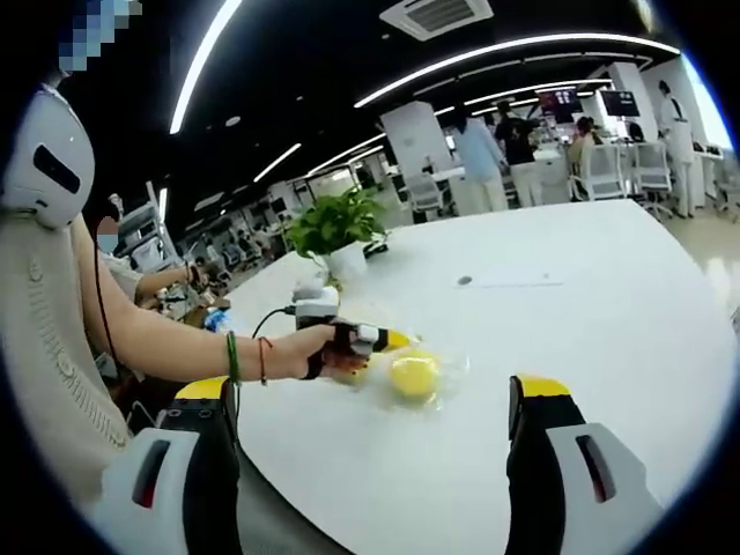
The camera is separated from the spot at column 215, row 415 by 0.067 metres.
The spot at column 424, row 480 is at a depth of 0.214 metres.
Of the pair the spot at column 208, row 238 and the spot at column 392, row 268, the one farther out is the spot at column 208, row 238.
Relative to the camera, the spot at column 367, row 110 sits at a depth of 4.703 metres.
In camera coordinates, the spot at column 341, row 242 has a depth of 0.834 metres.
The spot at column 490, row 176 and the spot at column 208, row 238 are 5.882 metres apart.
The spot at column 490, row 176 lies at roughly 2.271 metres from the camera.
